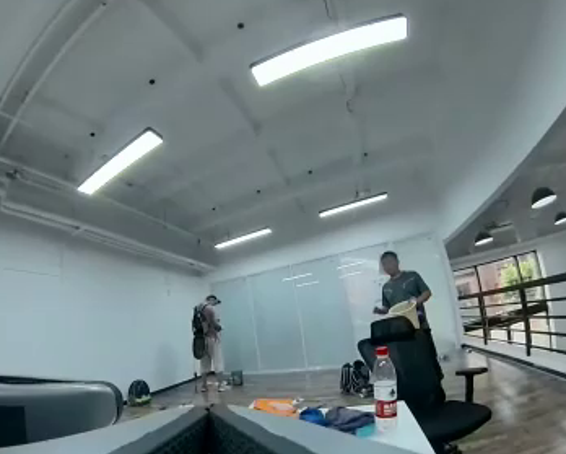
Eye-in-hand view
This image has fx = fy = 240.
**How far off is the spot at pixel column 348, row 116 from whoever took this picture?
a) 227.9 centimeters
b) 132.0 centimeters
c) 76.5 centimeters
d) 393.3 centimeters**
d)

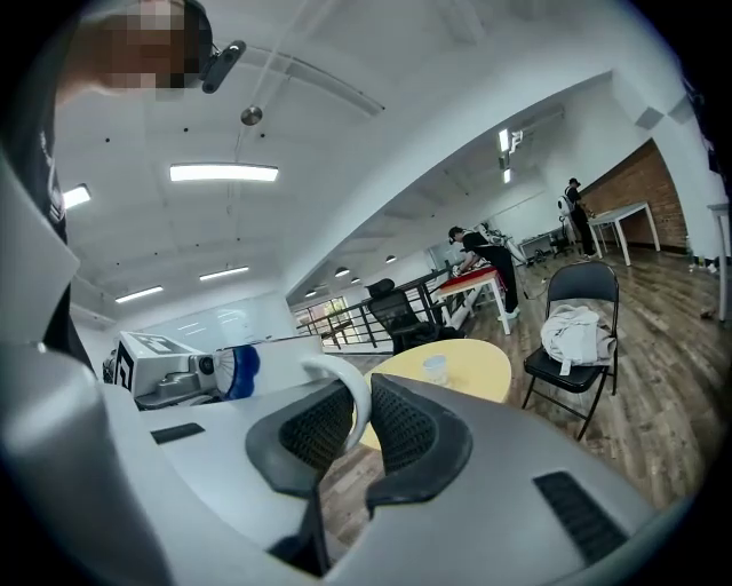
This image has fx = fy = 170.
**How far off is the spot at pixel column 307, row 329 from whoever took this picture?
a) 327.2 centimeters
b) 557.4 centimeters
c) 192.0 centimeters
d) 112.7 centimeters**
b)

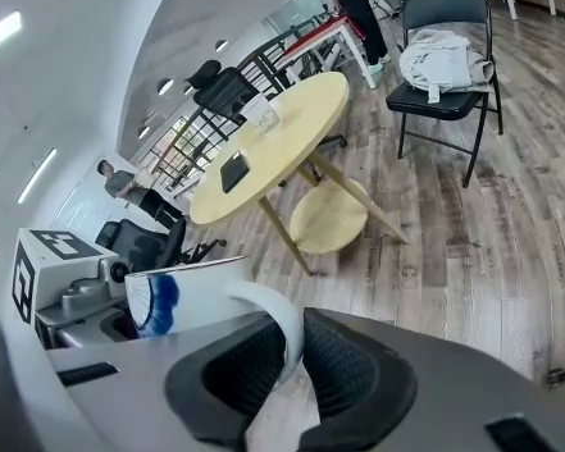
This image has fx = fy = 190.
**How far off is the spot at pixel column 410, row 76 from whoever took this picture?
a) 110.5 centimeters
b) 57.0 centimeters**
b)

